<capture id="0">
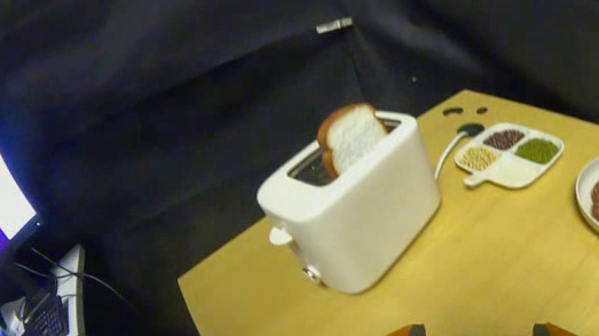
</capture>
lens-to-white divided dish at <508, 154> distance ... 546 mm
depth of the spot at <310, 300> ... 496 mm
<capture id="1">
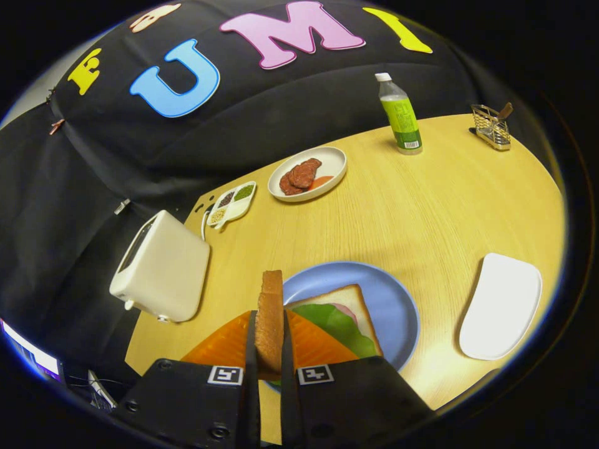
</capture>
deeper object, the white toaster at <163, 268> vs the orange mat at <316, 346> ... The white toaster
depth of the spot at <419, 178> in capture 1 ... 337 mm
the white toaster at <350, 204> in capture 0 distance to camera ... 401 mm
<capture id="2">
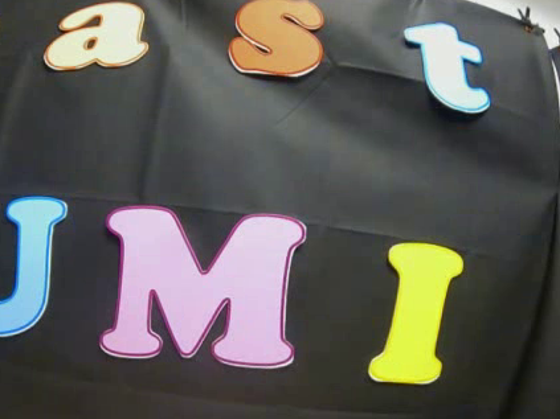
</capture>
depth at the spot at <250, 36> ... 860 mm
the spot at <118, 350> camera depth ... 714 mm
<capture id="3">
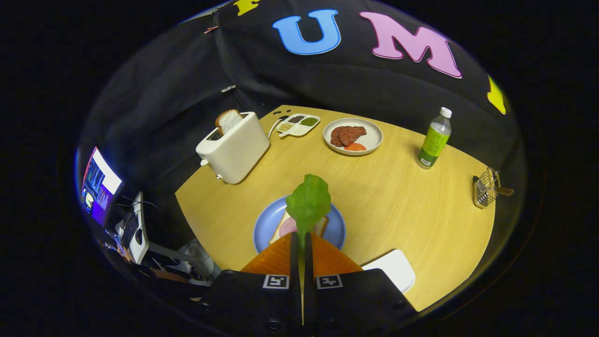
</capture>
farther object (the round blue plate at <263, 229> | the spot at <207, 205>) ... The spot at <207, 205>
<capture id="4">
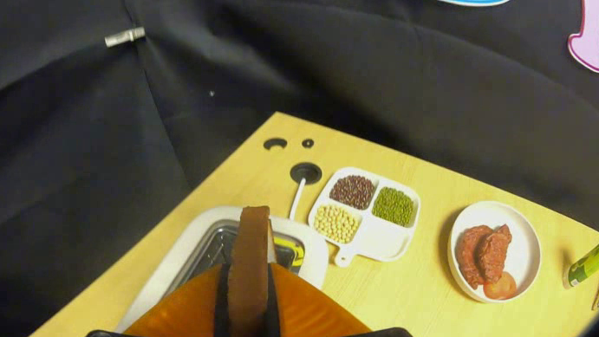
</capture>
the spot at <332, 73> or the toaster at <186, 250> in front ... The toaster at <186, 250>
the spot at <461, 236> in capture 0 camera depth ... 467 mm
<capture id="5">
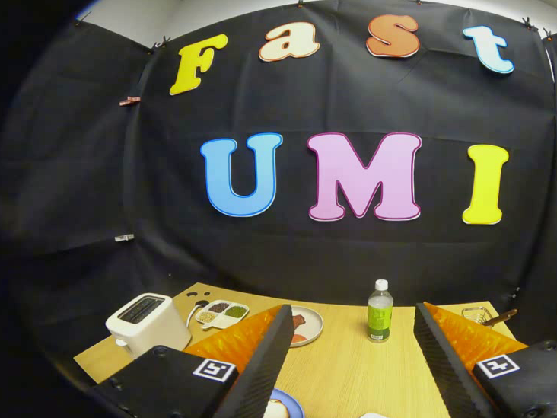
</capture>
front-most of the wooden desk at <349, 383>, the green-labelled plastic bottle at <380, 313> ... The wooden desk
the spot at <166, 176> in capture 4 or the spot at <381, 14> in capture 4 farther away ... The spot at <166, 176> in capture 4
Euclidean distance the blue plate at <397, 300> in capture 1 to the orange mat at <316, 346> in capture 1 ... 155 mm
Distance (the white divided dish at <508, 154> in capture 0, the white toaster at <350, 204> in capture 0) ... 329 mm
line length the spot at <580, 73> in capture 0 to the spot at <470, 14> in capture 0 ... 301 mm
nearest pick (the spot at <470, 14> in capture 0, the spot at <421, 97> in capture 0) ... The spot at <470, 14> in capture 0
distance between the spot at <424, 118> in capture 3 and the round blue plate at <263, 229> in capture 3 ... 715 mm
